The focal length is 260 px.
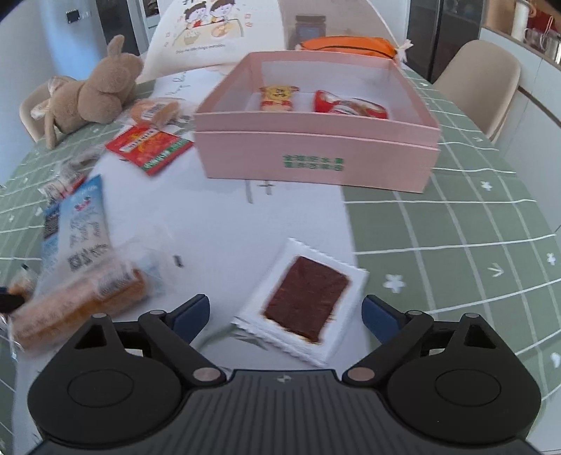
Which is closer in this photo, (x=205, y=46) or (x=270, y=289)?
(x=270, y=289)

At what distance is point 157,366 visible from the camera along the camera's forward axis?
0.177 ft

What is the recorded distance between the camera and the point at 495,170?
22.7cm

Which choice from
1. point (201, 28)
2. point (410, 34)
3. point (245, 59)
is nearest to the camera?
point (245, 59)

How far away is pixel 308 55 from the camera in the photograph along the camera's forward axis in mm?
282

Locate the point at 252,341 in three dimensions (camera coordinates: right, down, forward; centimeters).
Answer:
(-1.8, 6.2, 14.5)

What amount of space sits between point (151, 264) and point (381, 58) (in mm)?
351

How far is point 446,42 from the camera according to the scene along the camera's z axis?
955 millimetres

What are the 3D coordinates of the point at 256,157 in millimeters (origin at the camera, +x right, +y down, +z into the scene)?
(-21, -63, 204)

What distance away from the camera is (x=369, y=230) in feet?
0.616

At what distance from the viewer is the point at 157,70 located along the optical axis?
0.423 metres

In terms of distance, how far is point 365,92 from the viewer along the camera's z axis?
12.15 inches

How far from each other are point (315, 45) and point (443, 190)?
259 mm

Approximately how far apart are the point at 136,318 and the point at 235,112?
0.534 feet

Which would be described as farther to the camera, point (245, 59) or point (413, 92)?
point (245, 59)

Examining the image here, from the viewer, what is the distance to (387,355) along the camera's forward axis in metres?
0.063

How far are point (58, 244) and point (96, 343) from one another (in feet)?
0.610

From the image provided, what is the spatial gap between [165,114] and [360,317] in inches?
12.20

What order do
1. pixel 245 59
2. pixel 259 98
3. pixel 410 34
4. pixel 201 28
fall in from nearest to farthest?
pixel 245 59
pixel 259 98
pixel 201 28
pixel 410 34

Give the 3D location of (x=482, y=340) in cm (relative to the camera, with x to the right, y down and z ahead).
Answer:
(6.8, 3.6, 6.4)

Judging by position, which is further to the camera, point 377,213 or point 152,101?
point 152,101

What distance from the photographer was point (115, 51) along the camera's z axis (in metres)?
0.288

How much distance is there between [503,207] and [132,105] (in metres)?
0.574
